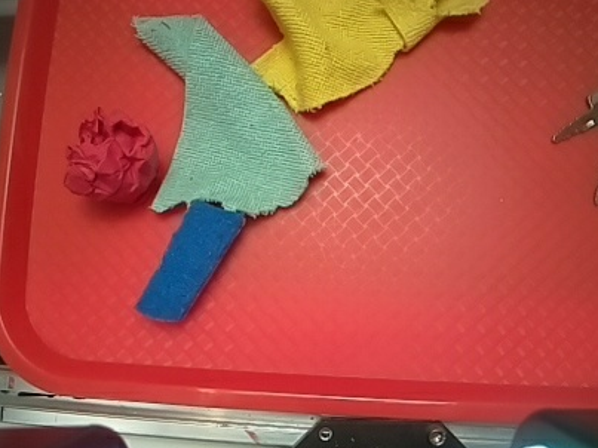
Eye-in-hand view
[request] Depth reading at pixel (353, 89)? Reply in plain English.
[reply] That's 29.3cm.
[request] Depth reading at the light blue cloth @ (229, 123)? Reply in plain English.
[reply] That's 29.0cm.
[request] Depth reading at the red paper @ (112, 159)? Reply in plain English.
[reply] That's 26.1cm.
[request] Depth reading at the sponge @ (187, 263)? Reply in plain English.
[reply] That's 26.3cm.
